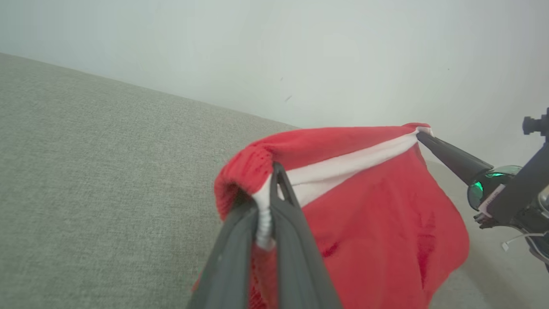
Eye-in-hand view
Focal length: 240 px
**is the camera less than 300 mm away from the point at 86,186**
Yes

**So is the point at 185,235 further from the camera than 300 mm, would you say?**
No

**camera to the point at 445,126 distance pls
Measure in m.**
About 0.746 m from the camera.

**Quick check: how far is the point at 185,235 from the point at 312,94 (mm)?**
That's roughly 474 mm.

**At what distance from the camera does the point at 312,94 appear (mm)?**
It's roughly 562 mm from the lens.

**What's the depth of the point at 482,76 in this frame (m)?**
It's 0.678 m away.

